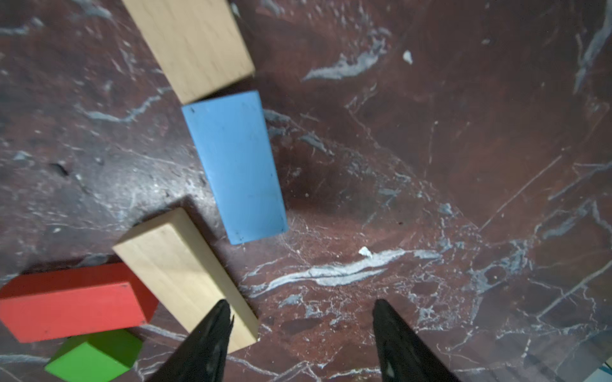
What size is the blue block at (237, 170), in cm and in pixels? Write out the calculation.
Physical size ≈ 6.0 cm
Opposite edges: (219, 97), (254, 239)
Size in pixels = √((254 - 219)² + (239 - 97)²) = 146 px
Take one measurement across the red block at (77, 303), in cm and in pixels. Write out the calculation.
Physical size ≈ 3.3 cm
Opposite edges: (73, 269), (82, 334)
Size in pixels = √((82 - 73)² + (334 - 269)²) = 66 px
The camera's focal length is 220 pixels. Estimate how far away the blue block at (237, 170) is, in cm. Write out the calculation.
Depth = focal length × physical size / size in pixels = 220 × 6.0 / 146 = 9.0 cm
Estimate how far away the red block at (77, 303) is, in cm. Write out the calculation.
Depth = focal length × physical size / size in pixels = 220 × 3.3 / 66 = 11.0 cm
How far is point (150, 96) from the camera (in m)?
0.089
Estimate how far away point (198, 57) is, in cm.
7.4
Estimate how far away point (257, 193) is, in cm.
9.5
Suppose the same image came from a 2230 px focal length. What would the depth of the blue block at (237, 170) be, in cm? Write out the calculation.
Depth = focal length × physical size / size in pixels = 2230 × 6.0 / 146 = 91.6 cm
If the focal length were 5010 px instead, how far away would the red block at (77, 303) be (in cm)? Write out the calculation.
Depth = focal length × physical size / size in pixels = 5010 × 3.3 / 66 = 250.5 cm
